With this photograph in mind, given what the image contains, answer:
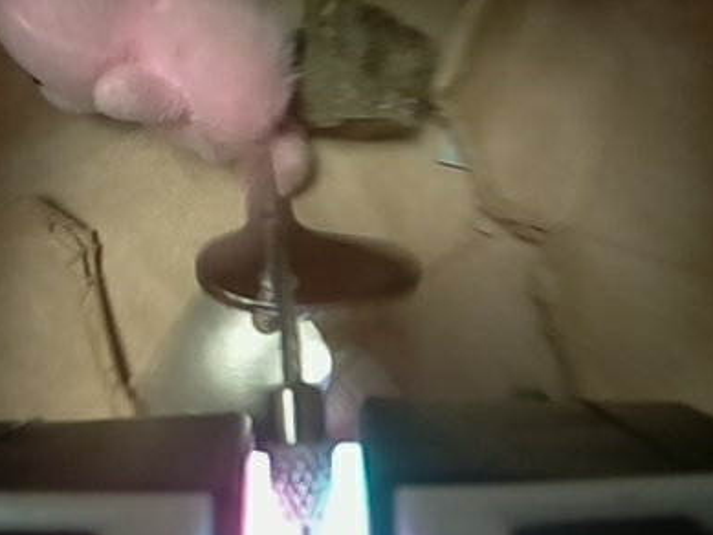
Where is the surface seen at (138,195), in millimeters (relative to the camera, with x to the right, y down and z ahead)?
(-55, -18, 149)

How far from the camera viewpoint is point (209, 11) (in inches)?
4.57

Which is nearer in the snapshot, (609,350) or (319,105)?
(319,105)

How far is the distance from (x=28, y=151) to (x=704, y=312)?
17.9 cm

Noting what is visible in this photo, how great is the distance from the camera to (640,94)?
15.6 centimetres

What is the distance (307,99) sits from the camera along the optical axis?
0.128 m

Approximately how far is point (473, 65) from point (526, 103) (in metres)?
0.017

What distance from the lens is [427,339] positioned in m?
0.158

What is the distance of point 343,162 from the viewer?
155mm

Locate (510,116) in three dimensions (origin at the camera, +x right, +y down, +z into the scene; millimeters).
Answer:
(39, -38, 156)

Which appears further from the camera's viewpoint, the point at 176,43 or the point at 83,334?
the point at 83,334

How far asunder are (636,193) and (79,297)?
14.4 cm

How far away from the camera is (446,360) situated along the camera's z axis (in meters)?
0.158

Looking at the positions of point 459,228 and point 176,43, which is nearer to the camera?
point 176,43

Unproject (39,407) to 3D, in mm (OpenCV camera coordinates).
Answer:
(-80, 36, 146)

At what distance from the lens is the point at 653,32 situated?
153mm

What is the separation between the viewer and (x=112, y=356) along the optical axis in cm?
14.7

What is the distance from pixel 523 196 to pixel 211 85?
83 mm

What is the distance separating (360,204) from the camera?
0.156 m

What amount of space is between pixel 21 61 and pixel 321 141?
0.073 m

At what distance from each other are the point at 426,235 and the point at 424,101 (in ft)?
0.117
